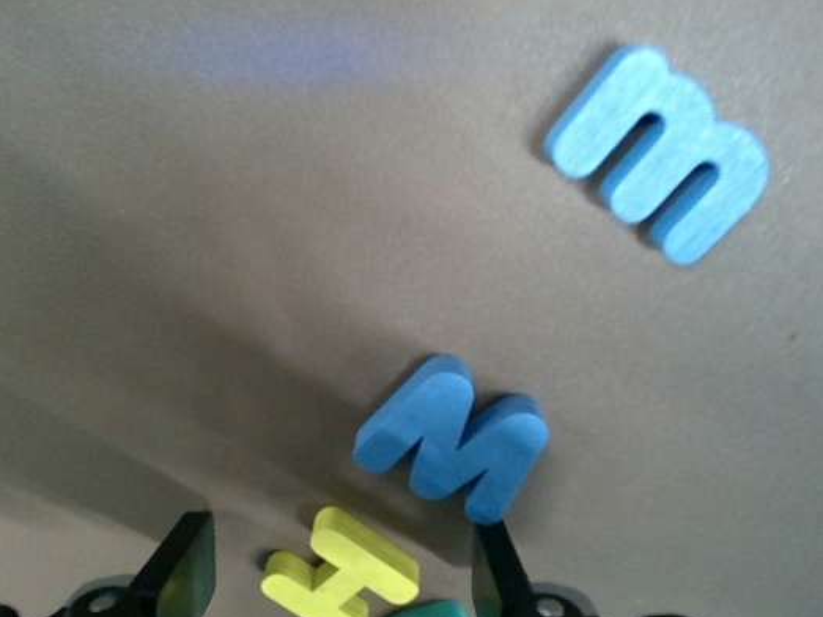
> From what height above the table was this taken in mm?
The lens's height over the table is 118 mm.
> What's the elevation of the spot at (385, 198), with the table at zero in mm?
The spot at (385, 198) is 0 mm above the table.
